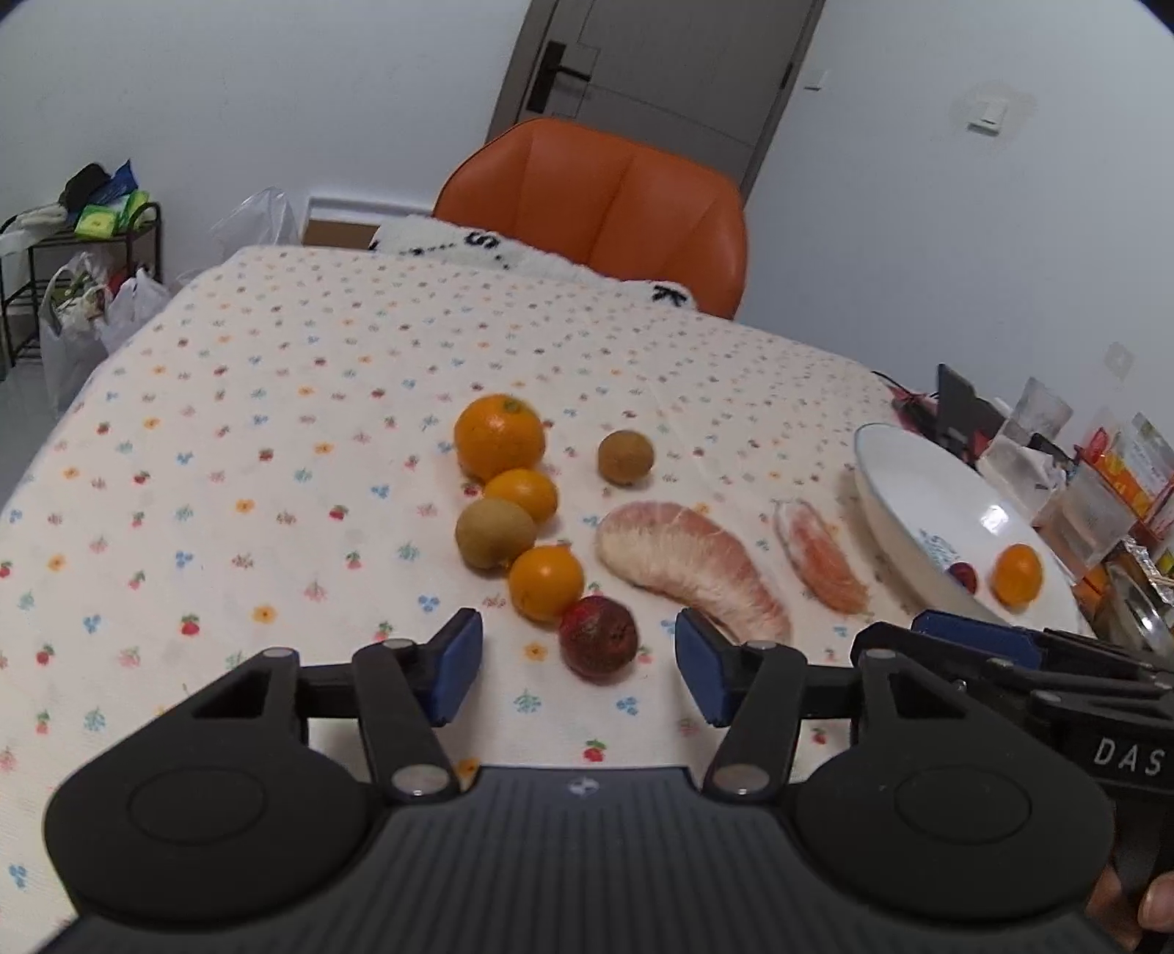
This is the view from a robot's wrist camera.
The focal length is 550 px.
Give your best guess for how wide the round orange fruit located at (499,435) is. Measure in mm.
About 37 mm across.
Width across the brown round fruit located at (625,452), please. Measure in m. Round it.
Somewhere near 0.03 m.
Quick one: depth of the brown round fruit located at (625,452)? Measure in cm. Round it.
25 cm.
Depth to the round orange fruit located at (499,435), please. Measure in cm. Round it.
Maybe 21 cm.
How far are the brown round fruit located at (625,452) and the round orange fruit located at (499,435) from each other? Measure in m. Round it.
Straight line: 0.06 m.
